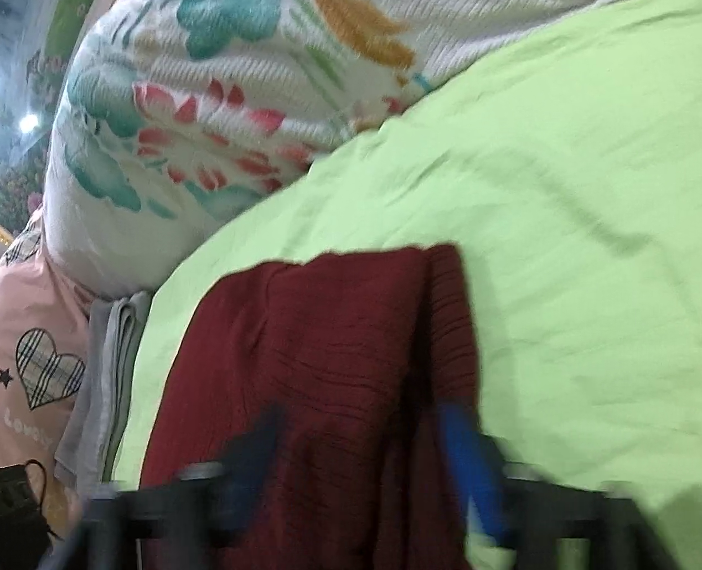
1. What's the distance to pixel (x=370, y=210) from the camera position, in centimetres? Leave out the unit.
25.2
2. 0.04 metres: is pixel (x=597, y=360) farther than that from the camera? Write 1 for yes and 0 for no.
1
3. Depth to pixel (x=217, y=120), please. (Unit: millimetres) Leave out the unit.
328
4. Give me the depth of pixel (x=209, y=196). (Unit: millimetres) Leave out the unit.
425
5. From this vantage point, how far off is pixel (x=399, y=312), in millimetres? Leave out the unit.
149
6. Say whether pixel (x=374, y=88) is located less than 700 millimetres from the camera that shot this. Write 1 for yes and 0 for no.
1
